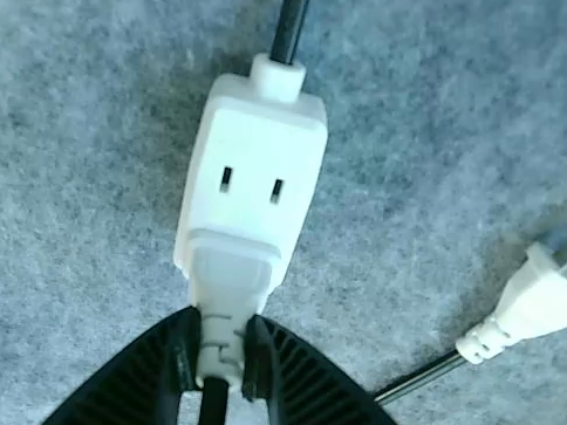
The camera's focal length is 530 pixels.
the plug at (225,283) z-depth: 12 centimetres
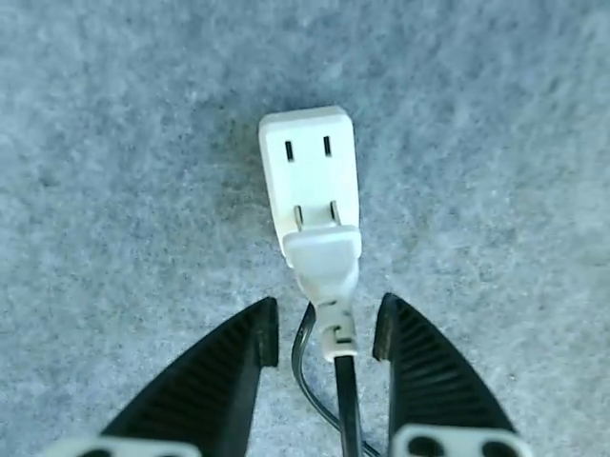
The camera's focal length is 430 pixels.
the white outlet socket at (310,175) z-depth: 15 centimetres
